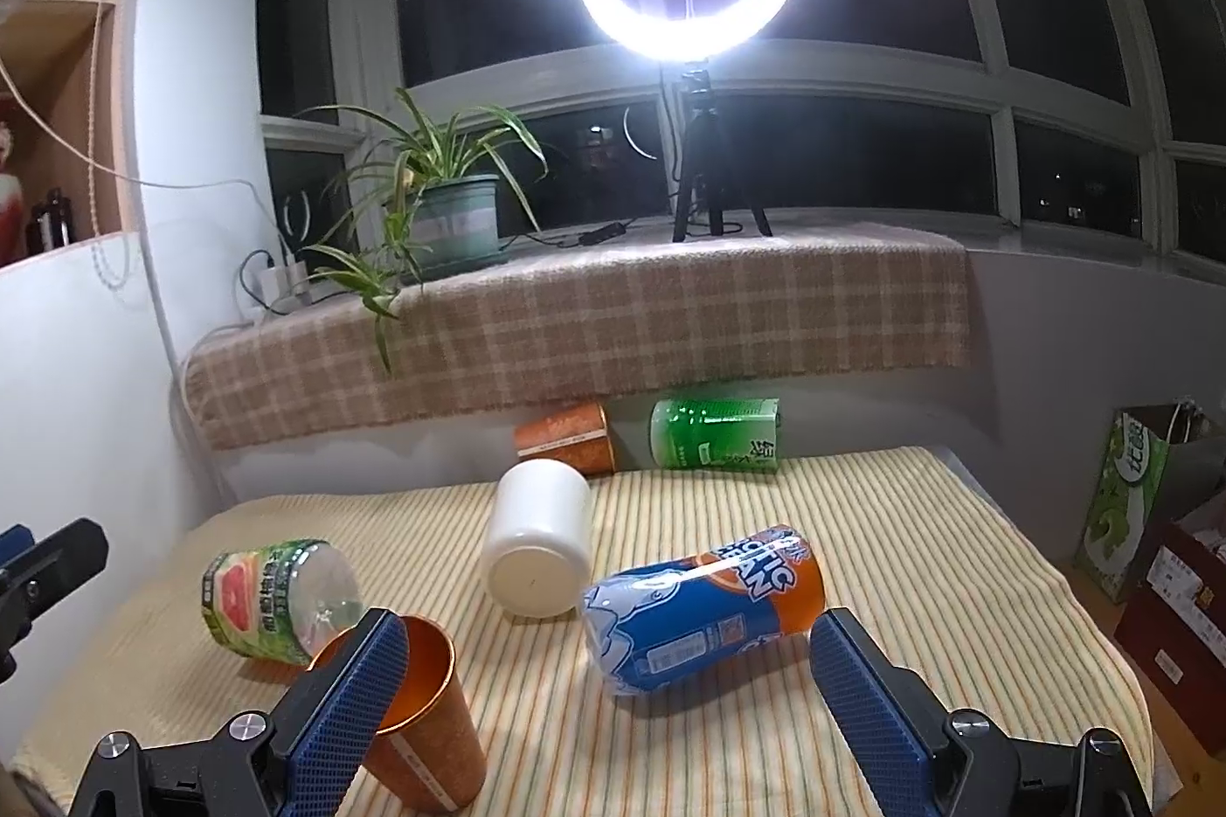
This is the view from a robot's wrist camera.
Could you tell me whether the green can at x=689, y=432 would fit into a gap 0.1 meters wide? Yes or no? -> yes
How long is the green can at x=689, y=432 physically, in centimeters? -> 11.2 centimeters
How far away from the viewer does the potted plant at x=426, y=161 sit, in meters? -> 0.546 meters
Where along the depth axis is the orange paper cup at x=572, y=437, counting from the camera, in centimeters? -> 48.0 centimeters
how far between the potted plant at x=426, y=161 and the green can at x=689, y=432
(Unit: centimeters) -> 44.9 centimeters
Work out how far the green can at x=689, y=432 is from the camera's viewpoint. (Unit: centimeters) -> 47.0 centimeters
